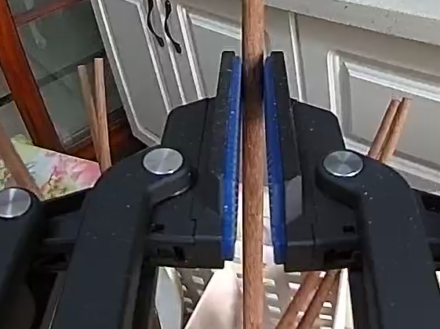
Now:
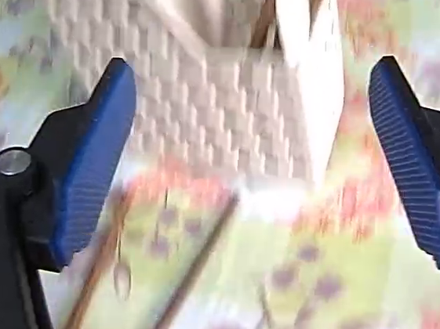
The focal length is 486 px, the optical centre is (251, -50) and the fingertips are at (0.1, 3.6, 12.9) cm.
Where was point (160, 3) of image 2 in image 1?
out of view
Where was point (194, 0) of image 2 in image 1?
[210, 325]
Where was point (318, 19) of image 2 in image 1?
out of view
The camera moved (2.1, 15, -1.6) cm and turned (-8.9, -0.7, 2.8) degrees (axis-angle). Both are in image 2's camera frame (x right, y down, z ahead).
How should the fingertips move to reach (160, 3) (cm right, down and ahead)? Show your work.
Match in image 1: out of view, so can't triangulate
Depth ≈ 21.4 cm
Right of the camera = (x - centre x) × depth / focal length = (160 - 251) × 21.4 / 486 = -4.0 cm
Down from the camera = (y - centre y) × depth / focal length = (3 - (-50)) × 21.4 / 486 = 2.3 cm
Offset = (right, down, depth) - fingertips = (-4.0, 2.3, 21.4) - (0.1, 3.6, 12.9) = (-4.1, -1.3, 8.5) cm
Between the fingers? no
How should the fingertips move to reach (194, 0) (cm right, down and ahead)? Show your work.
Match in image 1: (210, 325)
Lens distortion: too large to triangulate
Depth ≈ 26.4 cm
Right of the camera = (x - centre x) × depth / focal length = (194 - 251) × 26.4 / 486 = -3.1 cm
Down from the camera = (y - centre y) × depth / focal length = (0 - (-50)) × 26.4 / 486 = 2.7 cm
Offset = (right, down, depth) - fingertips = (-3.1, 2.7, 26.4) - (0.1, 3.6, 12.9) = (-3.2, -0.9, 13.5) cm
Between the fingers? no
